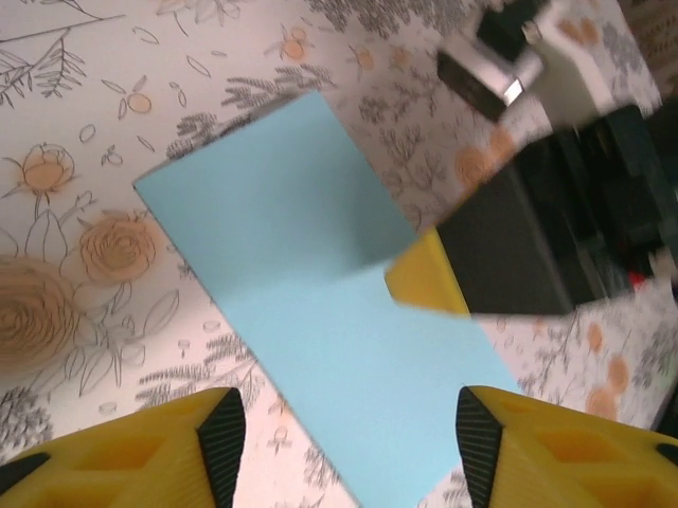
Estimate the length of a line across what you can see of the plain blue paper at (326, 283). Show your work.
Physical span ~ 21.2 cm
Endpoints: (225, 138), (453, 466)
Apparent span = sqrt((453 - 225)**2 + (466 - 138)**2) = 399 px
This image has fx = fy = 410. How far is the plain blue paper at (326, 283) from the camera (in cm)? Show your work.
Depth = focal length * physical span / apparent span = 410 * 21.2 / 399 = 21.8 cm
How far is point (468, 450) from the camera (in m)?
0.088
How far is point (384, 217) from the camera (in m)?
0.235
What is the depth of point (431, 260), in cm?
15.2
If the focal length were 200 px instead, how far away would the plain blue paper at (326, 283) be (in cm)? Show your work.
Depth = focal length * physical span / apparent span = 200 * 21.2 / 399 = 10.6 cm
